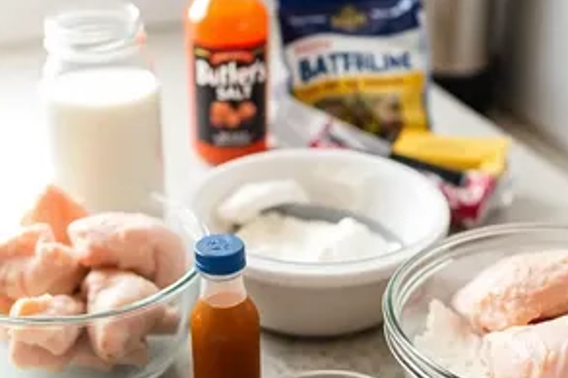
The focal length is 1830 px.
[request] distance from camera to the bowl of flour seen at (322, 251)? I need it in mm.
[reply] Close to 1048 mm.
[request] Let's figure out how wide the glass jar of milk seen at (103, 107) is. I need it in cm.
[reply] 6.7 cm
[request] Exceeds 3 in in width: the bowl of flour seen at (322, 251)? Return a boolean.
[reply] true
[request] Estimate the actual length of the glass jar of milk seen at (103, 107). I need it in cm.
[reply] It measures roughly 12.2 cm.
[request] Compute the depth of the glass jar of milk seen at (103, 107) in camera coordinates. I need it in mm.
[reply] Around 1066 mm.
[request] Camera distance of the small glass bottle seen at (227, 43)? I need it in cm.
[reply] It's 115.1 cm away.
